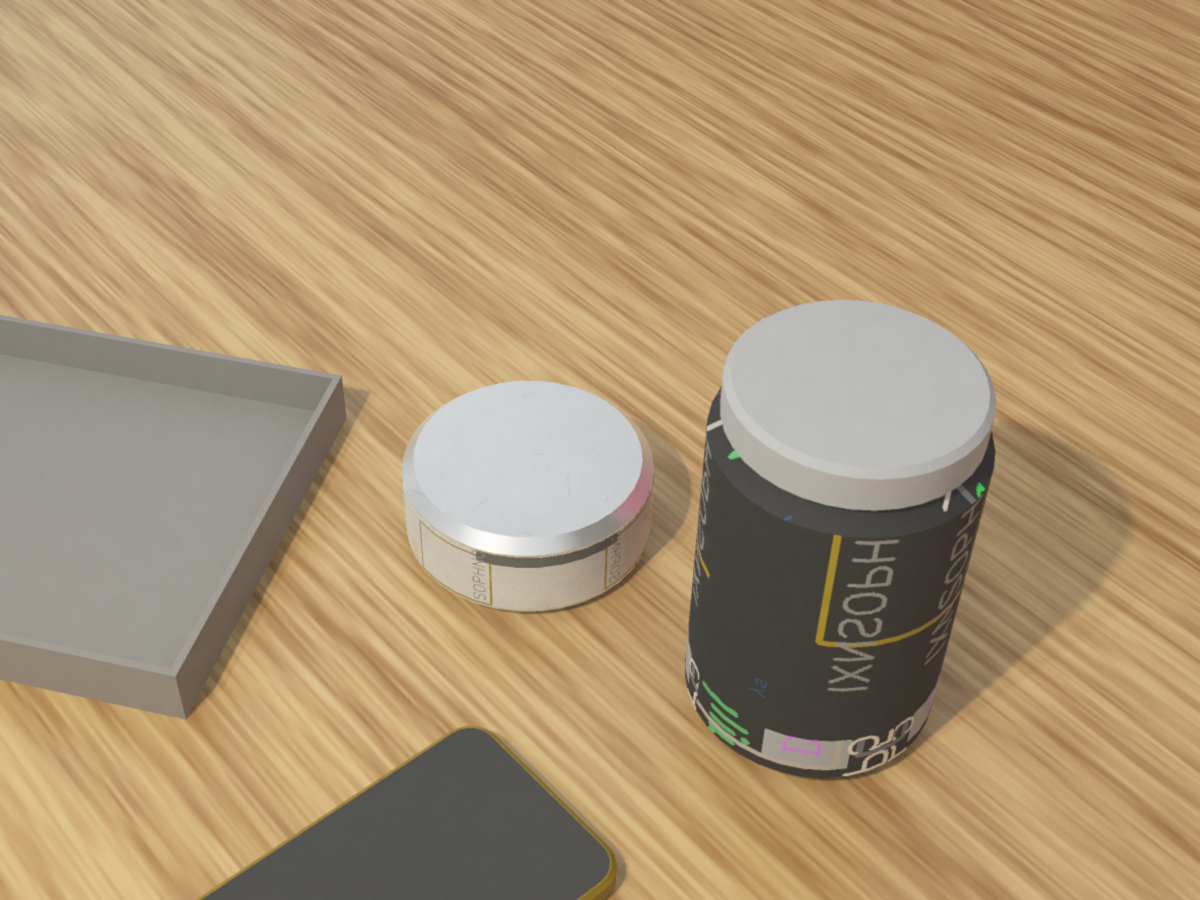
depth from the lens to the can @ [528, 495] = 53.2 centimeters
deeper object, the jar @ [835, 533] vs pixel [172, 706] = pixel [172, 706]
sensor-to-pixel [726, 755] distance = 50.0 centimeters
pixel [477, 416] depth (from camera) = 55.9 centimeters
